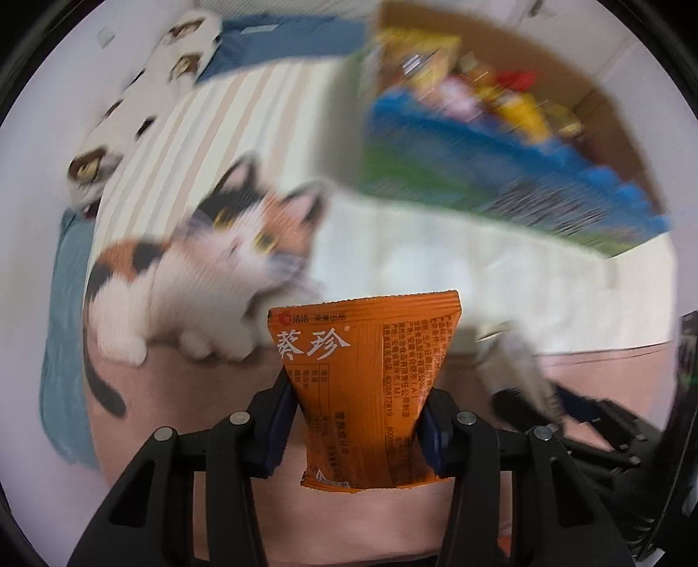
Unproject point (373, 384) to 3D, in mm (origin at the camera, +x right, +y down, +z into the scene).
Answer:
(8, 29, 84)

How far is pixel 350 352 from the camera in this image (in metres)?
0.087

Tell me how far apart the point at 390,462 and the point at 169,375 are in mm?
187

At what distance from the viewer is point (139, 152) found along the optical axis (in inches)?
8.83

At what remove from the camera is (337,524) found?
17.1cm

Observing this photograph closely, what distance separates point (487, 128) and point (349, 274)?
149mm

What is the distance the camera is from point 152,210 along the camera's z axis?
0.195 m

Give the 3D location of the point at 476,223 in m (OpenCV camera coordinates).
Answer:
(0.116, -0.065, 0.220)

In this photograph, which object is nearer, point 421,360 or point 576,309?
point 421,360

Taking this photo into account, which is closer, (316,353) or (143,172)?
(316,353)

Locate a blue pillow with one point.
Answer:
[284, 39]

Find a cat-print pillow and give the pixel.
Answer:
[209, 261]

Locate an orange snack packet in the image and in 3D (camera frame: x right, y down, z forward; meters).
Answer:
(364, 384), at (0.005, 0.029, 0.084)

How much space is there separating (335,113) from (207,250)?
0.176 meters

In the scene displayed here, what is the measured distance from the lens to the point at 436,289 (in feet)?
0.680

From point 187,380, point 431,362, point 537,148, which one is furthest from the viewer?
point 187,380

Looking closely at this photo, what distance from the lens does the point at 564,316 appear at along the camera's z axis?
213mm

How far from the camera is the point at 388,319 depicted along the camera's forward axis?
8.8cm

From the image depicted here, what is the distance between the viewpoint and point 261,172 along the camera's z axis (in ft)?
0.649

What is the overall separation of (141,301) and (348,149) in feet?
0.727
